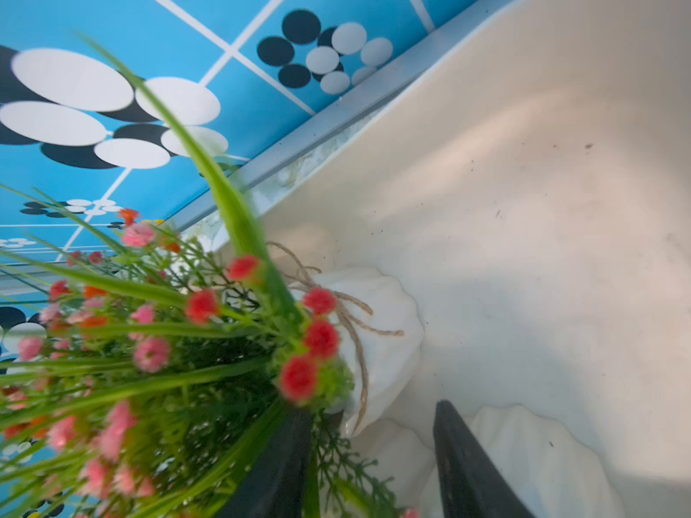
Who is nearer to the camera, the box located at (561, 225) or the surface at (132, 182)?
The box located at (561, 225)
need distance the box located at (561, 225) to the surface at (410, 36)
A rough figure will do. Say it as you would aloud.
Sixteen centimetres
What distance is the surface at (539, 165) from the camera at? A rough figure will do. Say it as you would aloud.
Fifteen centimetres
Determine whether the surface at (430, 360) is positioned at a distance of less than 9 centimetres from the camera. Write 1 for yes and 0 for no.
0
What is the depth value of the surface at (648, 137)? A rough figure will do. Say it as you would aloud.
Twelve centimetres
The surface at (410, 36) closer than 40 centimetres to the lens? Write 1 for yes and 0 for no.
1
Find the distance between the surface at (175, 89) and the camera. A rough figure will do. Say it as you would aloud.
Twenty-two centimetres
If I'm looking through this camera, how far away is the surface at (534, 287)? A rough figure will do. Say it as you would aloud.
Fifteen centimetres
